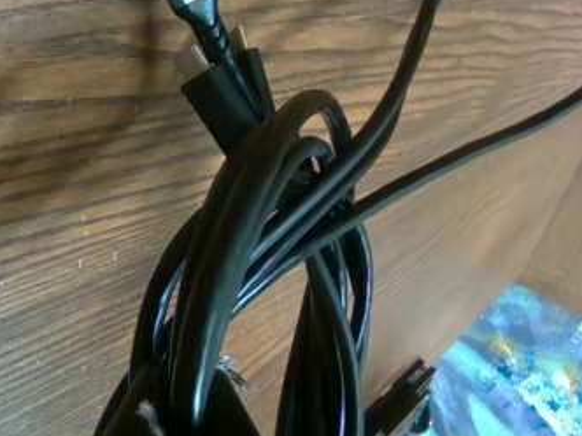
Depth check: which is nearer the camera, the point at (x=37, y=314) or the point at (x=463, y=132)? Answer in JSON. Answer: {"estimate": "point at (x=37, y=314)"}
Distance between the point at (x=561, y=93) and the point at (x=465, y=359) please
I need it in meters. Answer in JSON. Answer: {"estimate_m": 0.66}
Estimate the camera's range to the point at (x=482, y=14). I need it in meters. Answer in JSON. Answer: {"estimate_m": 0.32}
I need the actual distance from the point at (x=472, y=366) to the point at (x=463, y=132), not the on-screen one. I need it in meters. Answer in JSON. Answer: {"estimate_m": 0.82}
The point at (x=472, y=366) nearer to the lens than the point at (x=14, y=189)? Answer in JSON. Answer: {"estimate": false}
I need to know: is the point at (x=561, y=93) over 1 metre from the camera? Answer in JSON. Answer: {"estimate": false}
The point at (x=37, y=314) to the point at (x=14, y=189), how far? I need it in meters. Answer in JSON. Answer: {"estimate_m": 0.04}
